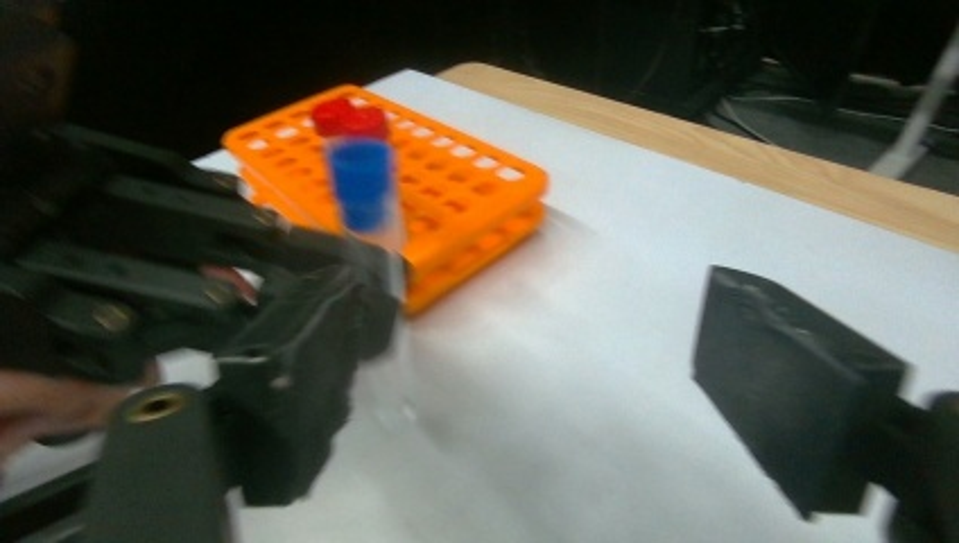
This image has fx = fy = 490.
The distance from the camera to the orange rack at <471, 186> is 12 in.
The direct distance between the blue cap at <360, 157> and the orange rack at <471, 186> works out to 7 in.
